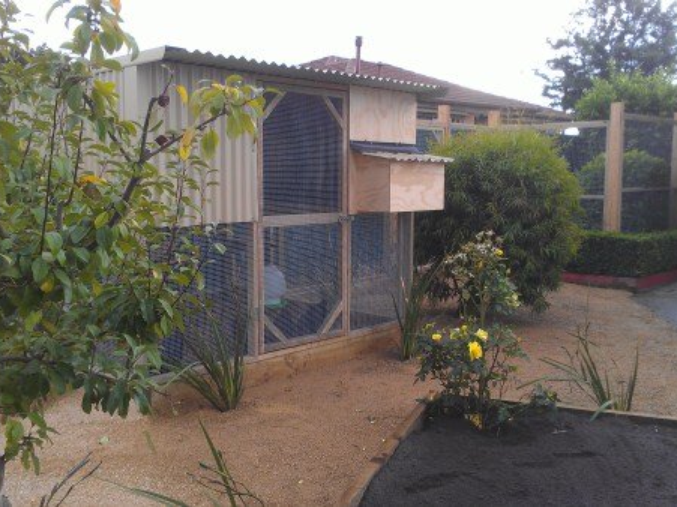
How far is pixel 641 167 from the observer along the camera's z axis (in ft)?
38.2

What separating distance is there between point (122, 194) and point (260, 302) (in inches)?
141

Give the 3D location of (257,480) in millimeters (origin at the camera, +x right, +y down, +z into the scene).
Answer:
(-443, 1243, 4120)

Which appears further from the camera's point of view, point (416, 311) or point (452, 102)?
point (452, 102)

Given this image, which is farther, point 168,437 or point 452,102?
point 452,102

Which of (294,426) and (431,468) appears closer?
(431,468)

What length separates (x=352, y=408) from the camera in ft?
17.6

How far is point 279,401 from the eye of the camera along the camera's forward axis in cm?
547

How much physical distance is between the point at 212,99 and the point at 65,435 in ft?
11.7

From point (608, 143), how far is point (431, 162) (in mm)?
5623

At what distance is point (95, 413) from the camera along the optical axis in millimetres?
5329

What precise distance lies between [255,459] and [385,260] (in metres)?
3.03

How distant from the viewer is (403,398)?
18.3ft

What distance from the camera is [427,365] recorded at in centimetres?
464

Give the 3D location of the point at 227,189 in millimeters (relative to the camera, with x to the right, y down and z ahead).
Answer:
(-792, -455, 5377)

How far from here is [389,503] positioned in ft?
11.7

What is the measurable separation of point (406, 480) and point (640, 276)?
8114mm

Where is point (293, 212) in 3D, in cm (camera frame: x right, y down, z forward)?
(-36, -33, 597)

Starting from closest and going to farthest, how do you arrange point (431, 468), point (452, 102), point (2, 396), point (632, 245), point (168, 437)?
point (2, 396) < point (431, 468) < point (168, 437) < point (632, 245) < point (452, 102)

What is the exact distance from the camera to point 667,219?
12.4 metres

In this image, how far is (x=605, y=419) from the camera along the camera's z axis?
15.1 feet

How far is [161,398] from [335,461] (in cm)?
152

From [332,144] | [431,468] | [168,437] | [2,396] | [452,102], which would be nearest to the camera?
[2,396]
